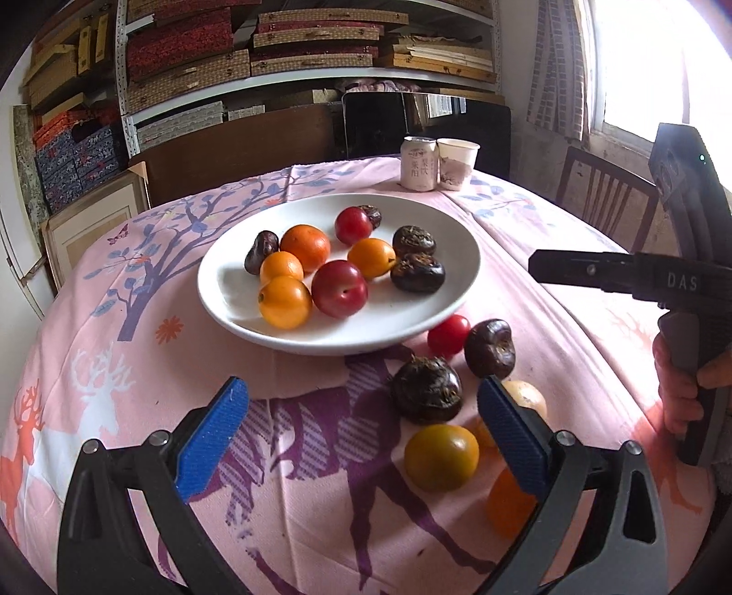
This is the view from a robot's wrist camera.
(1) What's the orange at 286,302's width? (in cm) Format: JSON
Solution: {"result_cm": 3.6}
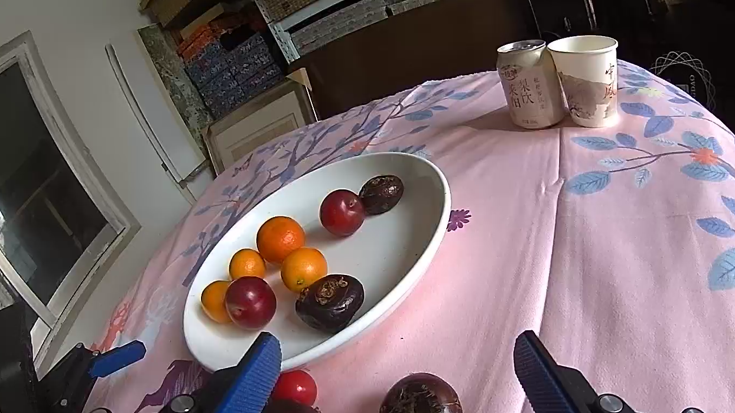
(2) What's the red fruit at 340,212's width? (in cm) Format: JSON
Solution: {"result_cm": 3.8}
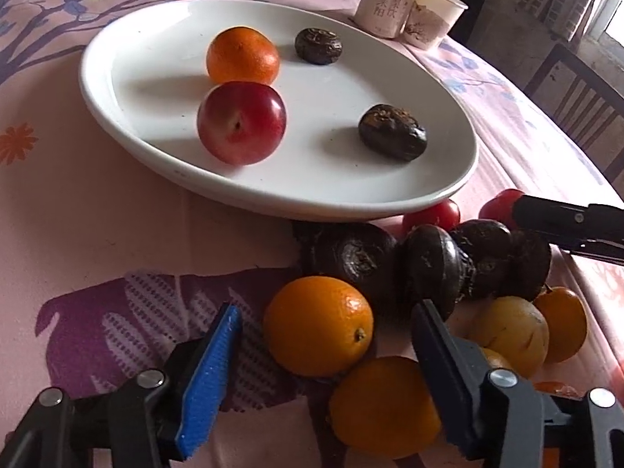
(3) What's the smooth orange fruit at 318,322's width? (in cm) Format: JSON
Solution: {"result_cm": 3.7}
